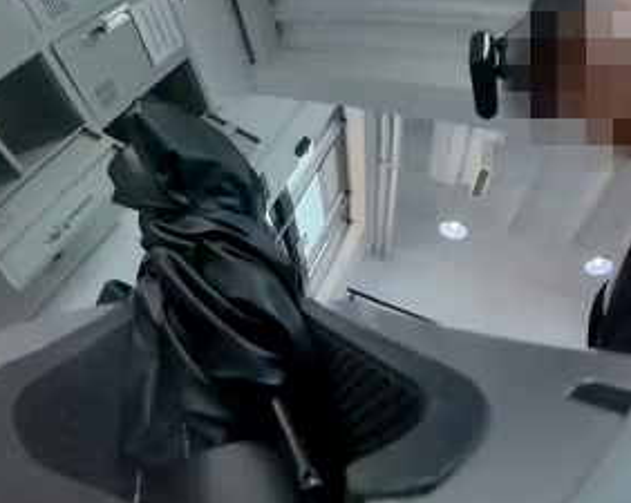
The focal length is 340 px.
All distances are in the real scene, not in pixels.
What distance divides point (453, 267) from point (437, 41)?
5.194 m

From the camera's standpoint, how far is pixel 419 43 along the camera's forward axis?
1735 millimetres

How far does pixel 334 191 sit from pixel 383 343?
5608mm

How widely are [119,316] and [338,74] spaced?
207.3 centimetres

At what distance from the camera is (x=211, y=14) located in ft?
5.050

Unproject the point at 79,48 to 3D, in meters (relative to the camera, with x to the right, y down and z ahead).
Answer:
(-0.606, -0.515, 0.623)

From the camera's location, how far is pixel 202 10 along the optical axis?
147.2 cm

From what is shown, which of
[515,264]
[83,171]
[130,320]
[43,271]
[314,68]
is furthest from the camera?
[515,264]

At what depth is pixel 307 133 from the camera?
10.424 ft

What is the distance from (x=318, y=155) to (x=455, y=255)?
353.3 cm

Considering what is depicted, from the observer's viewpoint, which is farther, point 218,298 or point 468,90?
point 468,90

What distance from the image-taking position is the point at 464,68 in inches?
66.77

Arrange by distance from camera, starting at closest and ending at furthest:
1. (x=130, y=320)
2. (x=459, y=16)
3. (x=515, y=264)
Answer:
1. (x=130, y=320)
2. (x=459, y=16)
3. (x=515, y=264)

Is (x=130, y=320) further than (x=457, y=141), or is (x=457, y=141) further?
(x=457, y=141)

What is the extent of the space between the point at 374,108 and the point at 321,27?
62.3cm

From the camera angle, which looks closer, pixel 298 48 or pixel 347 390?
pixel 347 390

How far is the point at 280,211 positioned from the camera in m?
3.694

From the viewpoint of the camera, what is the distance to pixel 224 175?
4.15 inches

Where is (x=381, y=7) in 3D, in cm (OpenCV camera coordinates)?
(45.1, -131.4, 161.0)

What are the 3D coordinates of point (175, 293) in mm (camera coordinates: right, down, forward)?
(-40, 14, 95)

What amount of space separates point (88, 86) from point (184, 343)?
0.953 metres

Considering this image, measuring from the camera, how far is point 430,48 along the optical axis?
173.5cm

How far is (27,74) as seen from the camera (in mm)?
645
